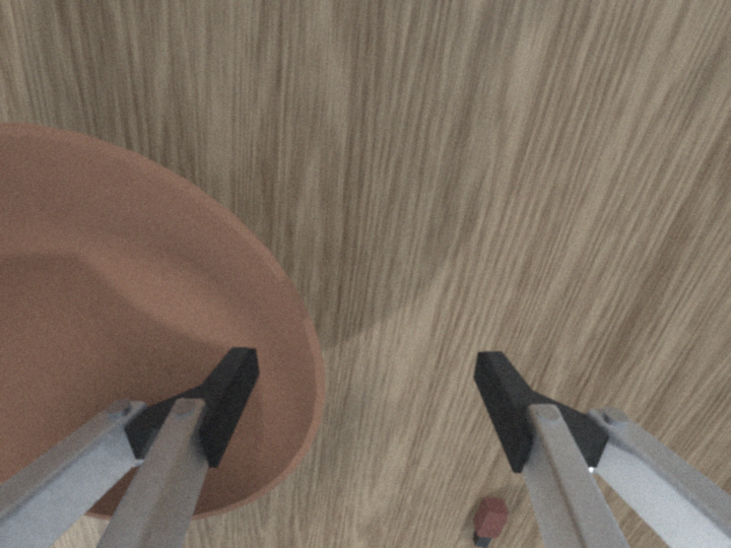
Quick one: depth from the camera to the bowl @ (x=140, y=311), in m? 0.148 meters
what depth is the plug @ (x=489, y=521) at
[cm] 19.2 centimeters
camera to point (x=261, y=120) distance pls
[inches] 4.8 inches
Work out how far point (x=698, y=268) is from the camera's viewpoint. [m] 0.143 meters
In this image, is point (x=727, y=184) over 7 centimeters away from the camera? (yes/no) yes
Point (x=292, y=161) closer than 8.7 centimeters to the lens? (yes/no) no
